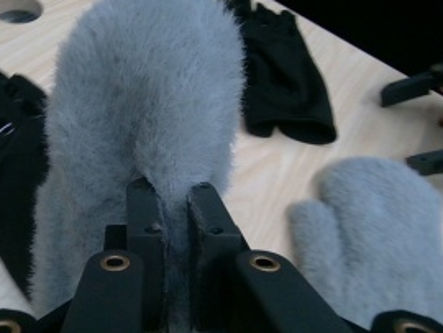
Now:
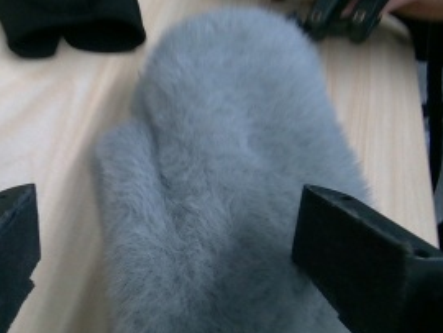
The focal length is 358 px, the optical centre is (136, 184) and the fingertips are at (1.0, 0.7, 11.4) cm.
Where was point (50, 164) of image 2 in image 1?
[263, 208]
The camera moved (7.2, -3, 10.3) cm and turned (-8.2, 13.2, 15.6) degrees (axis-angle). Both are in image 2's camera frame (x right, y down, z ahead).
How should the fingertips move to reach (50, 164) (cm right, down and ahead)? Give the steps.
In image 1: (263, 208)
Lens distortion: small
Corrected for the turn = (263, 208) rotated by (8.2, -13.2, -15.6) degrees = (172, 135)
Parallax in x = 172 − 50 = 122 px
Pixels from centre = 172 − 136 = 36 px
Depth = (focal length × move right − pixels from centre × move ahead) / parallax = (358 × 7.2 − 36 × 10.3) / 122 = (2577.6 − 370.8) / 122 = 2206.8 / 122 = 18.1 cm
Right of the camera = (x − centre x) × depth / focal length = (50 − 136) × 18.1 / 358 = -4.3 cm
Down from the camera = (y − centre y) × depth / focal length = (164 − 184) × 18.1 / 358 = -1.0 cm
From the fingertips = (right, down, depth) − fingertips = (-4.3, -1.0, 18.1) − (1.0, 0.7, 11.4) = (-5.3, -1.7, 6.7) cm
Between the fingers? no
